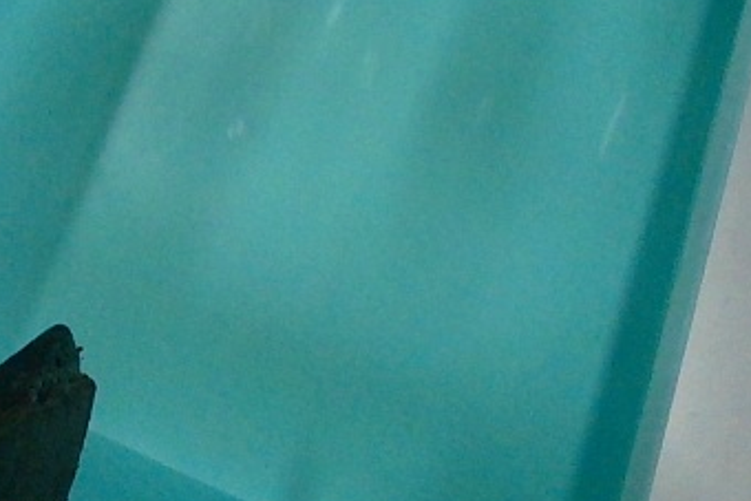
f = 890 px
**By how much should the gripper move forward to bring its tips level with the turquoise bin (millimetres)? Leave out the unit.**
234

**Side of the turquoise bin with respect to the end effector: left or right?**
left

